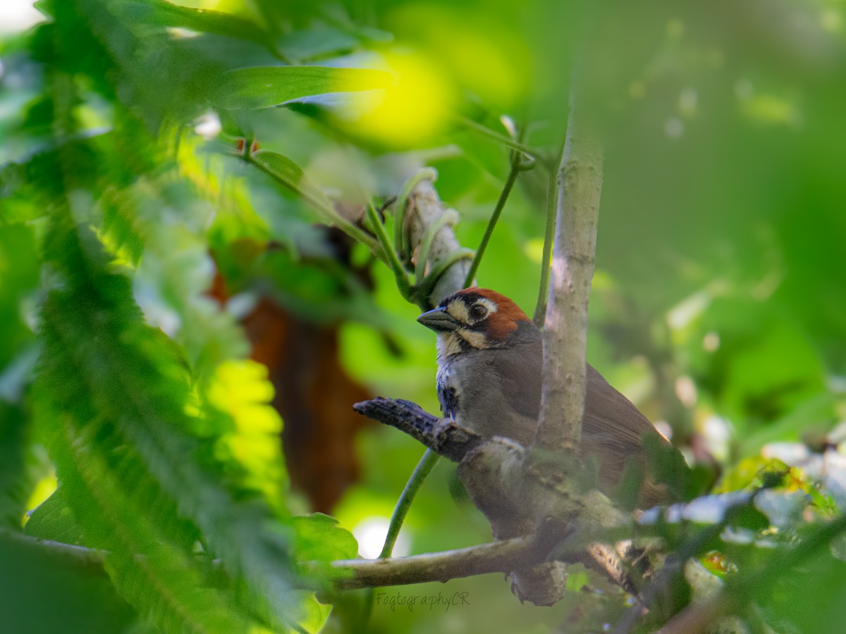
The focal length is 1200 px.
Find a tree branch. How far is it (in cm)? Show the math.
Location: (570, 288)
Endpoints: (558, 451), (572, 101)
Apparent size = √((572 − 558)² + (451 − 101)²) = 350 px
Physical size ≈ 10.0 cm
Depth = focal length × physical size ÷ apparent size = 1200 × 10.0 ÷ 350 = 34.3 cm
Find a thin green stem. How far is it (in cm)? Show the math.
Location: (401, 516)
Endpoints: (362, 623), (430, 449)
Apparent size = √((430 − 362)² + (623 − 449)²) = 187 px
Physical size ≈ 6.5 cm
Depth = focal length × physical size ÷ apparent size = 1200 × 6.5 ÷ 187 = 41.7 cm
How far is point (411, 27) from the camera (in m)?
0.21
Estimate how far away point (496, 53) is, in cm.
21.3
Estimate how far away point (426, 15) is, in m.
0.21
